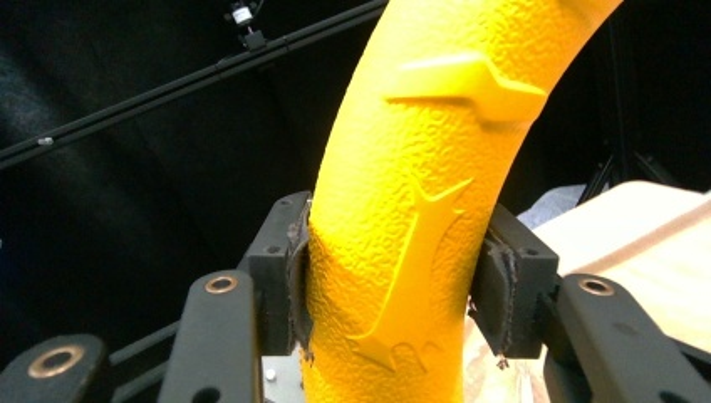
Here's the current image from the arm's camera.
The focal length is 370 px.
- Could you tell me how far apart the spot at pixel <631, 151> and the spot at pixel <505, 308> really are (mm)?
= 1323
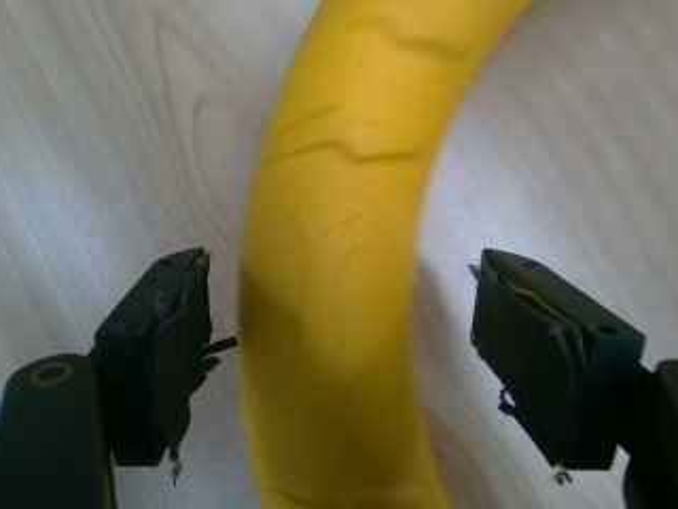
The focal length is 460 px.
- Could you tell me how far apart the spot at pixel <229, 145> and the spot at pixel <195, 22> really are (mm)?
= 39
